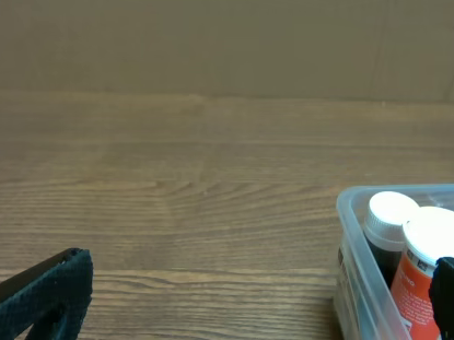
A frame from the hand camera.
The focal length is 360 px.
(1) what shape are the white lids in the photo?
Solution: they're round.
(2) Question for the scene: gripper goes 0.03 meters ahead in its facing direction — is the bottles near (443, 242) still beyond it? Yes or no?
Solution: yes
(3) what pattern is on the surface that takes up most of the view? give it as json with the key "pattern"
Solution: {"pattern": "wood grain"}
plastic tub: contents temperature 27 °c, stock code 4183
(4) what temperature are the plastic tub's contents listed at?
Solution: 27 °c
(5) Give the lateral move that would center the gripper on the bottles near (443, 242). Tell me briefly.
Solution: The left/right gap between the gripper fingers and the bottles near (443, 242) measures 0.077 meters right.
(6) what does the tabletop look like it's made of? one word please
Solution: wood
